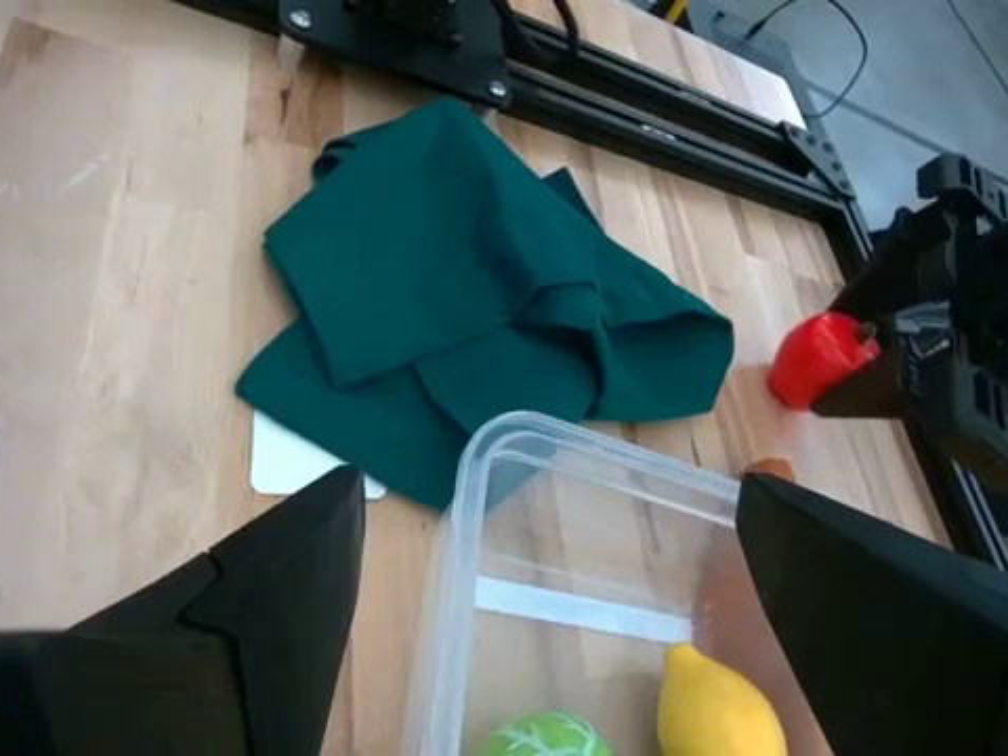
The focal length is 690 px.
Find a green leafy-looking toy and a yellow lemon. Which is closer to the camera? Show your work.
Green leafy-looking toy: pixel (561, 727), depth ≈ 21.3 cm
Yellow lemon: pixel (715, 712), depth ≈ 24.1 cm
Comparison: 21.3 < 24.1
Closer: green leafy-looking toy
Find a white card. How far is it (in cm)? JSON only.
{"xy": [290, 460], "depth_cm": 24.7}
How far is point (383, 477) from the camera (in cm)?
25.8
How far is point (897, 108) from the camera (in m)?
3.289
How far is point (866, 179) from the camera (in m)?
2.783
